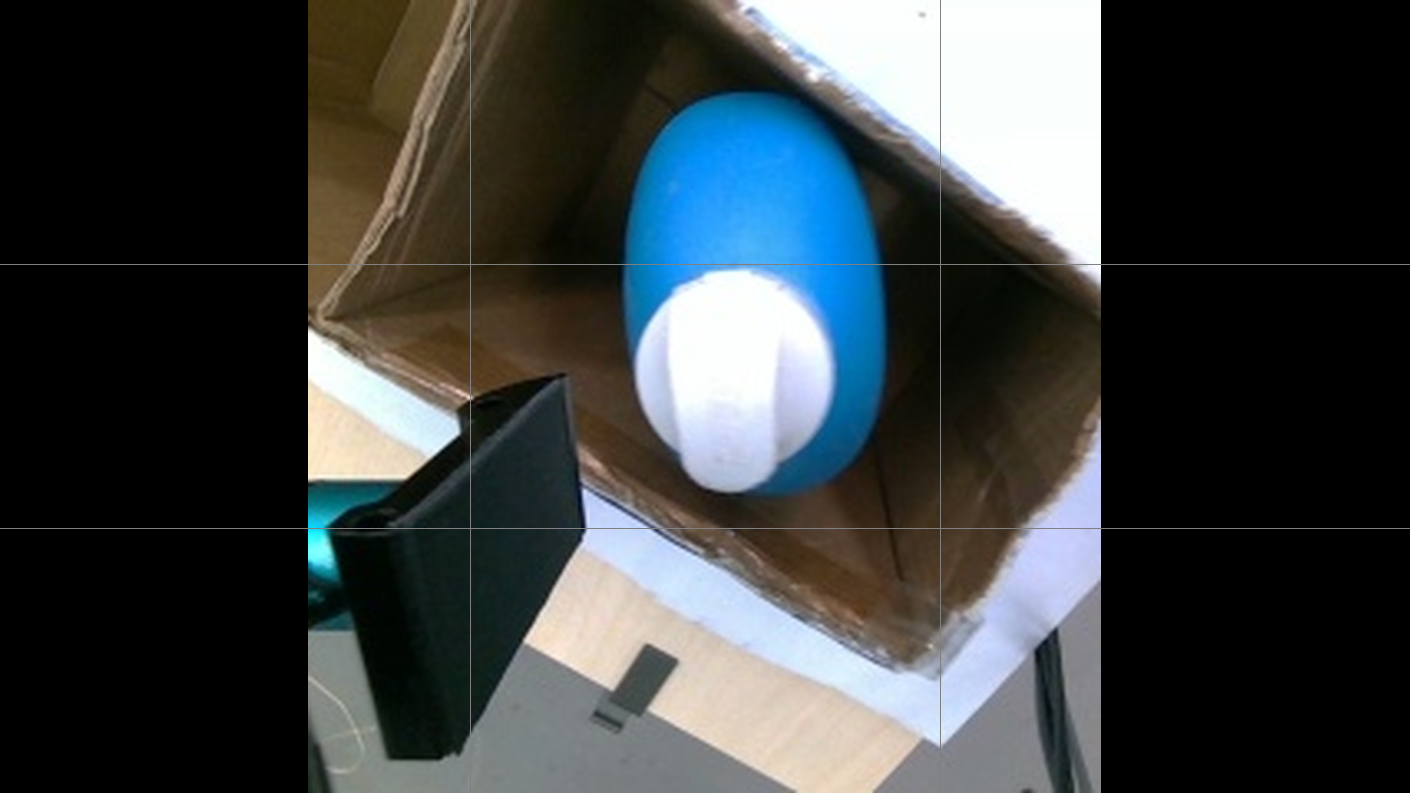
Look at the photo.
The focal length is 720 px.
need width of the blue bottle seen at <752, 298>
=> 4.9 centimetres
